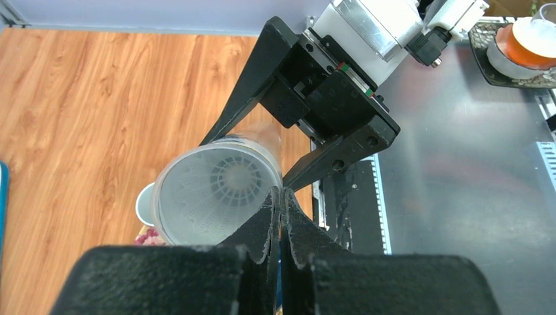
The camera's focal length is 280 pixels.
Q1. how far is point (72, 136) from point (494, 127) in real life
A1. approx 859 mm

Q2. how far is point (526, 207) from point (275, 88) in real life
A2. approx 564 mm

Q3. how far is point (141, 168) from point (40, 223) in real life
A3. approx 181 mm

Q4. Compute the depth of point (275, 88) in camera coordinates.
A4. 231 mm or so.

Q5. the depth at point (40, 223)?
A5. It's about 477 mm away.

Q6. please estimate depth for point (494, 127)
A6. I'd estimate 592 mm.

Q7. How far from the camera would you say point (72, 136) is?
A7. Estimated at 546 mm.

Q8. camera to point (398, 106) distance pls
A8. 602 mm or so.

